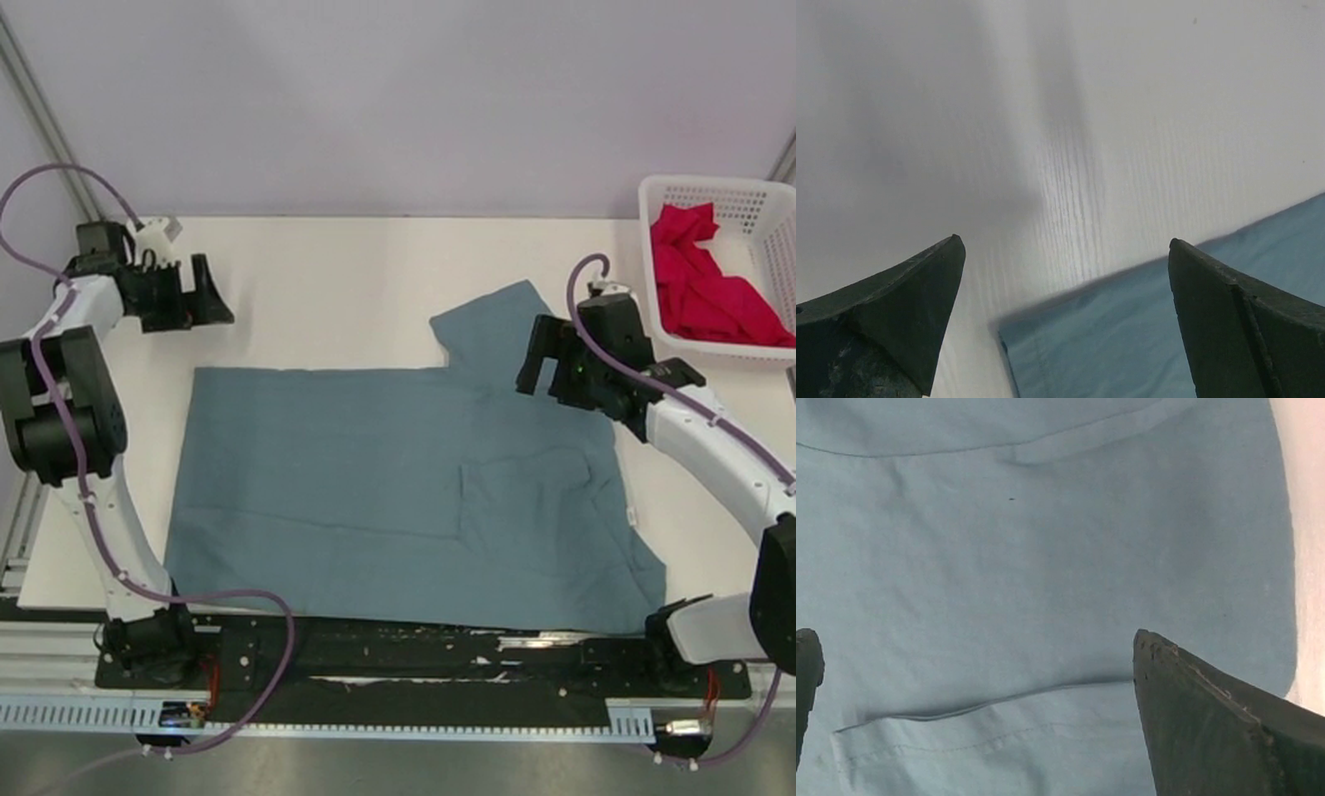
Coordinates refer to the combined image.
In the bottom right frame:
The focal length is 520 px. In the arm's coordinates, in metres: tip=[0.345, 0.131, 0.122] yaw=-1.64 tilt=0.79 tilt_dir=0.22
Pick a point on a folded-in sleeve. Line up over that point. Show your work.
Folded-in sleeve: at (991, 776)
Spot straight below the gripper: (1041, 592)
Gap right in the picture ≈ -0.026 m
Gap up in the picture ≈ -0.099 m
Picture right, in the arm's axes = (cos(yaw), sin(yaw)) = (cos(-1.64), sin(-1.64)) = (-0.069, -0.998)
Picture up, in the arm's axes = (-sin(yaw), cos(yaw)) = (0.998, -0.069)
Move = gap right × picture right + gap up × picture up = -0.026 × (-0.069, -0.998) + (-0.099) × (0.998, -0.069) = (-0.097, 0.033) m
New position = tip + move = (0.345, 0.131) + (-0.097, 0.033) = (0.248, 0.164) m
Length of the move = √((-0.097)² + 0.033²) = 0.102 m
Already lined up (within 0.02 m)? 0.102 ≥ 0.02, so no
